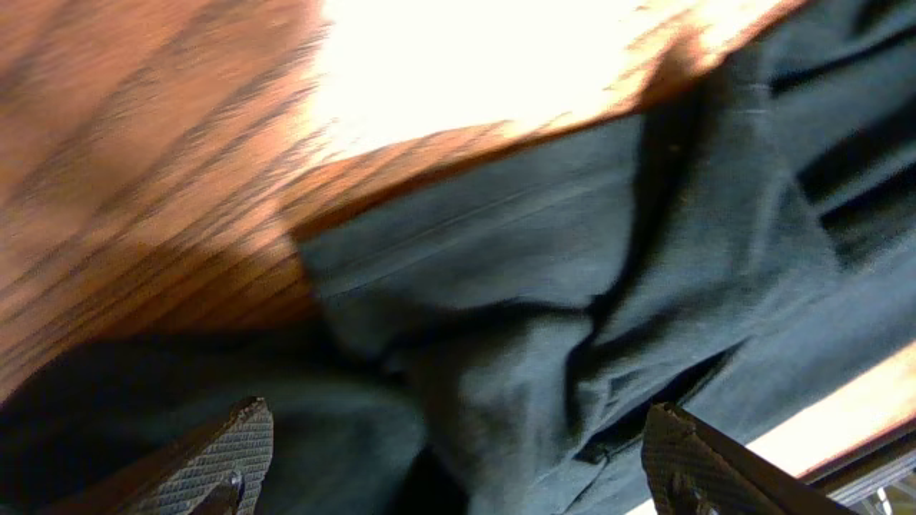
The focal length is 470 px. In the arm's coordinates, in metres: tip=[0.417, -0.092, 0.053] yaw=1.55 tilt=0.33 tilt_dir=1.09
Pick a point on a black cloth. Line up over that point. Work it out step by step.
Black cloth: at (666, 259)
Spot straight below the gripper: (406, 280)
Gap right in the picture ≈ 0.069 m
Gap up in the picture ≈ 0.009 m
Picture right, in the arm's axes = (cos(yaw), sin(yaw)) = (cos(1.55), sin(1.55)) = (0.021, 1.000)
Picture up, in the arm's axes = (-sin(yaw), cos(yaw)) = (-1.000, 0.021)
Move = gap right * picture right + gap up * picture up = 0.069 * (0.021, 1.000) + 0.009 * (-1.000, 0.021) = (-0.008, 0.069) m
Goal = tip + move = (0.417, -0.092) + (-0.008, 0.069) = (0.409, -0.023) m
Length of the move = sqrt((-0.008)^2 + 0.069^2) = 0.069 m
Lined up to begin with (within 0.02 m)? 0.069 >= 0.02, so no
